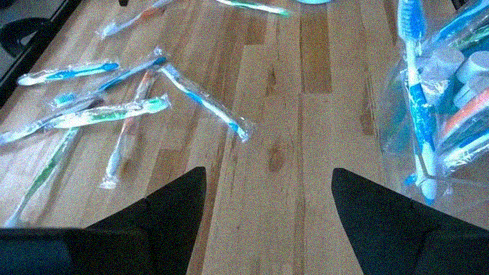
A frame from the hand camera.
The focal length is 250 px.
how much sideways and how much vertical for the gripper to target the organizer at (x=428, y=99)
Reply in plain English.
Adjust 13.0 cm to the right and 2.0 cm up.
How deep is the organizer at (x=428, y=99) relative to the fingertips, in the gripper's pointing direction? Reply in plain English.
The organizer at (x=428, y=99) is 9.2 cm ahead.
